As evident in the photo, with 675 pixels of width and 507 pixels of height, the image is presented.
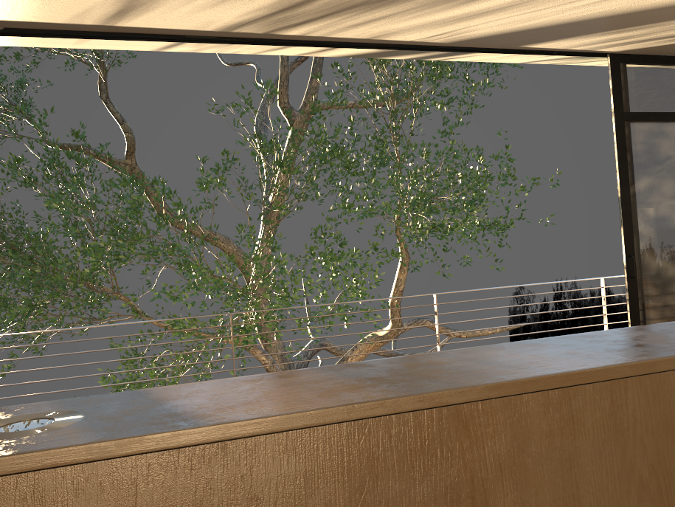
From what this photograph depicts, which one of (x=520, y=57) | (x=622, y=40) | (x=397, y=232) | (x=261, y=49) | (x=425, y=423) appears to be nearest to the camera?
(x=425, y=423)

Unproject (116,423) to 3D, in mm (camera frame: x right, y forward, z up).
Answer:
(-277, 853, -214)

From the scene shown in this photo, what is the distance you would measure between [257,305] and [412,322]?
196 inches

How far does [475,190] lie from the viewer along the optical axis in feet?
23.7

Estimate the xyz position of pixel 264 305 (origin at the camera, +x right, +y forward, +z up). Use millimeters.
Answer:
(-1446, 13226, -1028)

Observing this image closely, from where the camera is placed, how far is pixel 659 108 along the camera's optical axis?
4.69 meters

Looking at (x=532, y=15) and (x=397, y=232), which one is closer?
(x=532, y=15)

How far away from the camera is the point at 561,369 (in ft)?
3.12

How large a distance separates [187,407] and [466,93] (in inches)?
342

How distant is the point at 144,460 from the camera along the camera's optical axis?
782 mm

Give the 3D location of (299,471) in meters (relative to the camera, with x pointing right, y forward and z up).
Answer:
(-0.05, 0.83, -0.27)

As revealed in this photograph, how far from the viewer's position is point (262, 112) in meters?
15.0

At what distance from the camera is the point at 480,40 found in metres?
4.03

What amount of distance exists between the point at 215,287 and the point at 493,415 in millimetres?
6343

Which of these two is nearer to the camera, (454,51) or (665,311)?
(454,51)

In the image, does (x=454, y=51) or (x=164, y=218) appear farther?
(x=164, y=218)

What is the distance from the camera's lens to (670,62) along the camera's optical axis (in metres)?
4.72

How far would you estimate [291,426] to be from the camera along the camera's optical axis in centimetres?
82

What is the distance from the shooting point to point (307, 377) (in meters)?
1.05

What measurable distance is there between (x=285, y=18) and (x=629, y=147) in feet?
9.04

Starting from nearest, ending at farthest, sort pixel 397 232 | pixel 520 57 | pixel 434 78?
pixel 520 57, pixel 434 78, pixel 397 232

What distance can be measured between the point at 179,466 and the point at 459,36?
3.60 meters

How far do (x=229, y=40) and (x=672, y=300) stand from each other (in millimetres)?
3612
